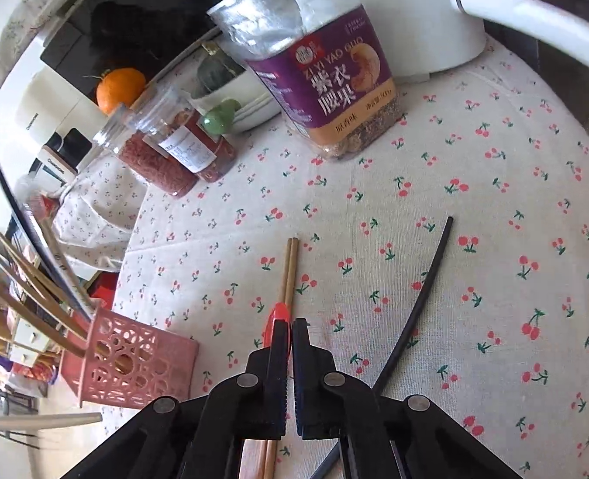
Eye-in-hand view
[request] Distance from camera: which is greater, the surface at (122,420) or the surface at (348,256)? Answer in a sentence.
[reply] The surface at (122,420) is deeper.
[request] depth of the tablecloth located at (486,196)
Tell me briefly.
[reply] Around 0.147 metres.
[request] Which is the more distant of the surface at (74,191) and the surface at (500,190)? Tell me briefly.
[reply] Looks like the surface at (74,191).
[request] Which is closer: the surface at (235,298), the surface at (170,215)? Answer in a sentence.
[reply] The nearer one is the surface at (235,298).
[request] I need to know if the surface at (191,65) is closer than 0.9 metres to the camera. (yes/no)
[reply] Yes.
